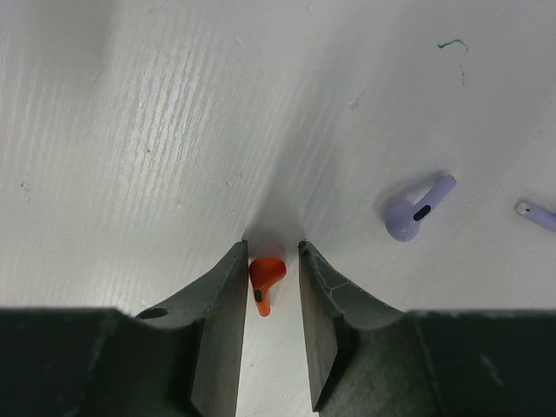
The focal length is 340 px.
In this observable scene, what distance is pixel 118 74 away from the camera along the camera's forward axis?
124 millimetres

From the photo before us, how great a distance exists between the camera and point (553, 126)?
12.9cm

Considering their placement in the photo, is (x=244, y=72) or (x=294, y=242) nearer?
(x=244, y=72)

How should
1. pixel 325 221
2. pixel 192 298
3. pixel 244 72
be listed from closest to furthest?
pixel 192 298, pixel 244 72, pixel 325 221

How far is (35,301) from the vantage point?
0.539 ft

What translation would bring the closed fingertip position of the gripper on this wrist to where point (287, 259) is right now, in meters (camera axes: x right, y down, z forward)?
(0.006, 0.006, 0.003)

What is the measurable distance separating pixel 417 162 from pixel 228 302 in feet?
0.313

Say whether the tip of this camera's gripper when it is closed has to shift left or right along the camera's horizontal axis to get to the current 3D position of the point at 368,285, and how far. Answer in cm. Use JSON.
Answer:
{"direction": "right", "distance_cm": 4.4}

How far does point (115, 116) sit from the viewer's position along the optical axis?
0.130 m

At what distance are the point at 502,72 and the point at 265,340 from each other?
0.503ft

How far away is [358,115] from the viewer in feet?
0.422

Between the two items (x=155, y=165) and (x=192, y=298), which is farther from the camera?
(x=155, y=165)

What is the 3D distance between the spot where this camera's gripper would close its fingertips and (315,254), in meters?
0.030

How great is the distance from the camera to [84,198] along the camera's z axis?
14.3 centimetres

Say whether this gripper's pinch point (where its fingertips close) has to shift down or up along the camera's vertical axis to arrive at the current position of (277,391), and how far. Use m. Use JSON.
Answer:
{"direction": "down", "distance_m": 0.083}

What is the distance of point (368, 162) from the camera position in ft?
0.444

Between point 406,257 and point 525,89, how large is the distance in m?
0.079

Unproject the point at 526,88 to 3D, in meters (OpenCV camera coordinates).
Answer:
(0.091, -0.045, 0.124)

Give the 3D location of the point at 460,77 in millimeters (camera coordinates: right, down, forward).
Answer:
(67, -48, 123)

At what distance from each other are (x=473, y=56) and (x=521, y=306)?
0.118m

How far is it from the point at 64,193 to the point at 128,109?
47 mm

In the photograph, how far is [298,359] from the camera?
0.575ft

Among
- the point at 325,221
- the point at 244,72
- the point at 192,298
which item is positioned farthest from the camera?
the point at 325,221

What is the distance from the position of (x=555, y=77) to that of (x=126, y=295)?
0.654 feet

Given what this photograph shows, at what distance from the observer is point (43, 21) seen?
118 mm

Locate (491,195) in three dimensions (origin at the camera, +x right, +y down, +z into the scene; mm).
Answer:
(89, -6, 140)

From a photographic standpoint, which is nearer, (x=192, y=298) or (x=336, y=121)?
(x=192, y=298)
